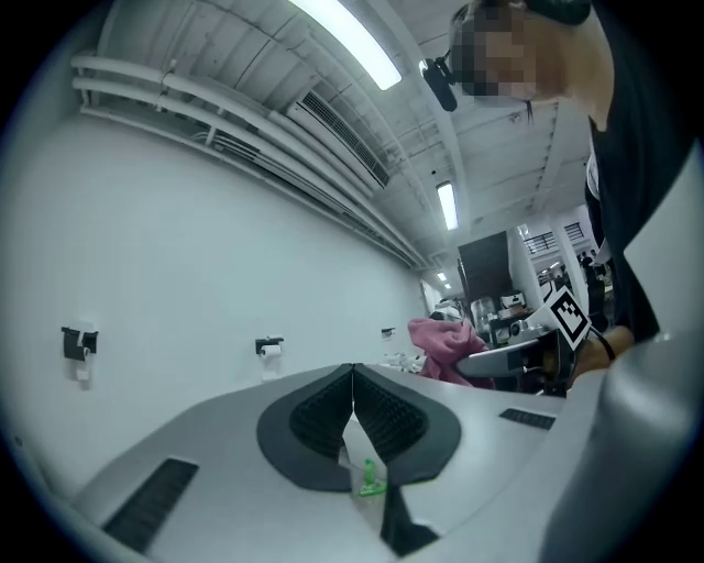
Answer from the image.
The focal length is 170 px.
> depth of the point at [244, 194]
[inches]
That's 47.0 in.
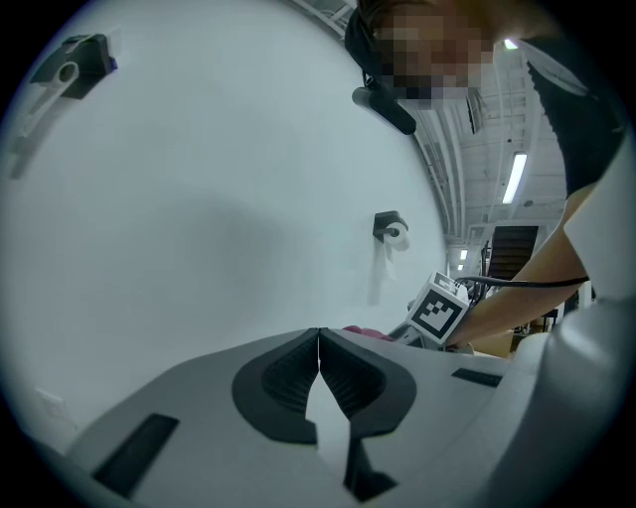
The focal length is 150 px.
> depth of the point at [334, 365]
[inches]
That's 3.2 in.
